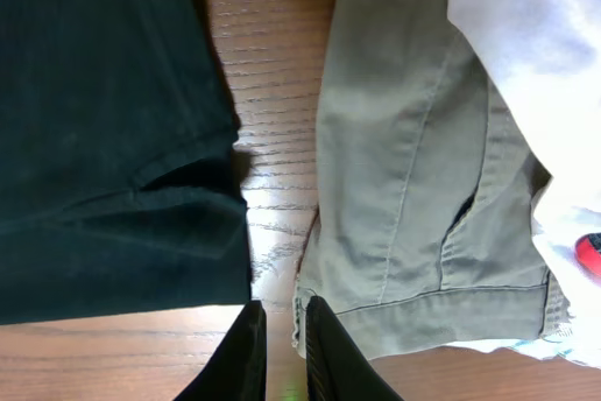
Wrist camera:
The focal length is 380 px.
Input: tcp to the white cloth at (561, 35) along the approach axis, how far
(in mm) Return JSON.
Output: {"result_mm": 56}
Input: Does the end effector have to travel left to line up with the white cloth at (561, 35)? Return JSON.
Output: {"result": false}
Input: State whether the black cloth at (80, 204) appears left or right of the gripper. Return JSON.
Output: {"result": "left"}
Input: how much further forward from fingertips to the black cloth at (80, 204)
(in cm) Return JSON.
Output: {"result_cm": 9.6}
